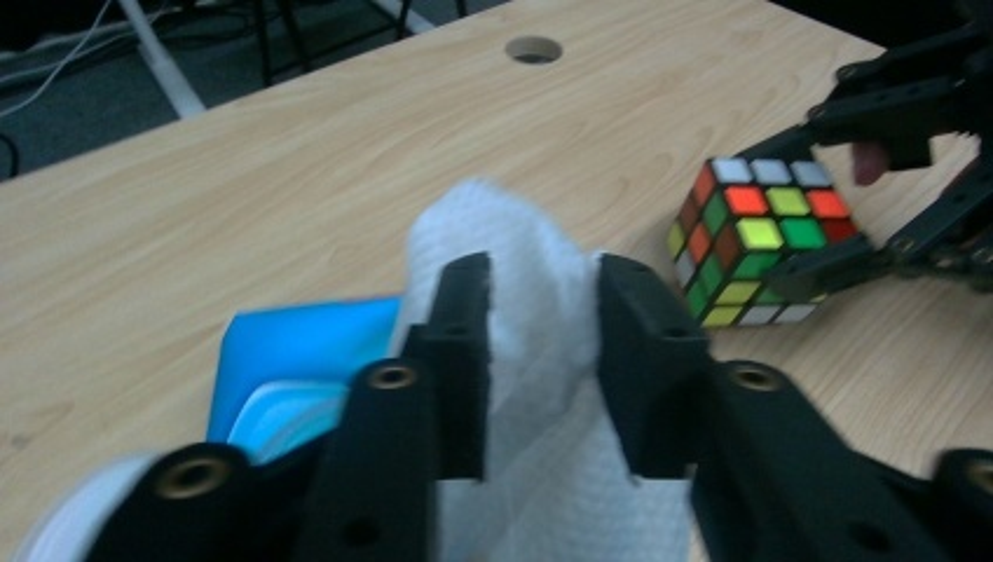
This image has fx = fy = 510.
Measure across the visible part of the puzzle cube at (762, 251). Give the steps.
Actual span ≈ 7.8 cm
Endpoints: (762, 160), (762, 324)
Span in the image = 324 - 160 = 164 px
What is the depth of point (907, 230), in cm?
18.4
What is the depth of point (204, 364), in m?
0.251
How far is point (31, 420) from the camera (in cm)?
23.3
